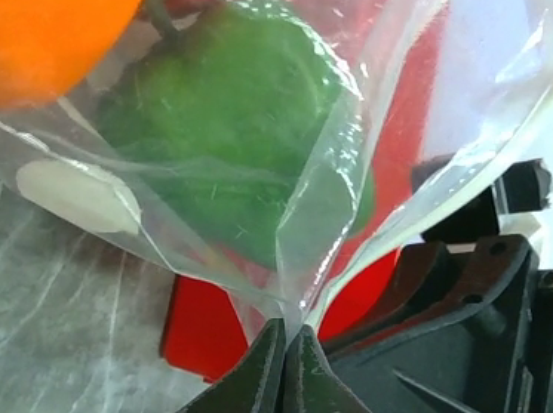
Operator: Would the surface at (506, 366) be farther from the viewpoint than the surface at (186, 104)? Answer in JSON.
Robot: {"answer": true}
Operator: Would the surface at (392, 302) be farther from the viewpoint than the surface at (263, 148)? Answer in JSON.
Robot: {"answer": true}
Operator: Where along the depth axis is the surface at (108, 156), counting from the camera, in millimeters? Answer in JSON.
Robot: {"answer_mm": 149}
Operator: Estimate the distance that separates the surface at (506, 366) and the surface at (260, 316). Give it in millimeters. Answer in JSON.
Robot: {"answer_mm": 104}
